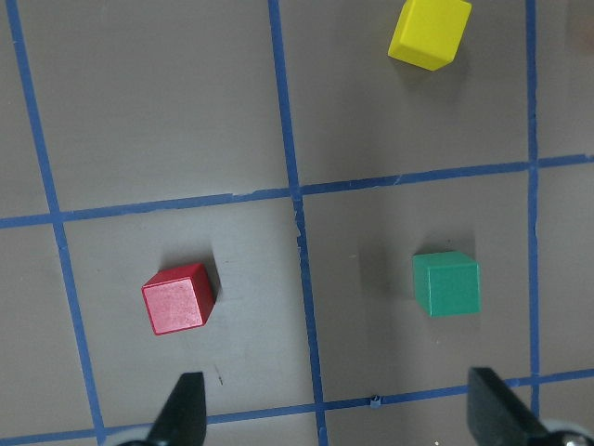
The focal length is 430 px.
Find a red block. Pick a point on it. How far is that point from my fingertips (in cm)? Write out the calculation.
Where the fingertips would meet: pixel (332, 379), depth ≈ 16.0 cm
Red block: pixel (178, 295), depth ≈ 39.2 cm
Ahead = object depth - fingertip depth = 39.2 - 16.0 = 23.2 cm
Right of the fingertips ≈ -12.3 cm
Down from the fingertips ≈ 0.7 cm
Distance = sqrt(ahead^2 + right^2 + down^2) = sqrt(23.2^2 + (-12.3)^2 + 0.7^2) = 26.3 cm
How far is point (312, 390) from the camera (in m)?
0.470
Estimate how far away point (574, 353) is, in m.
0.472
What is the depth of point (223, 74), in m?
0.411
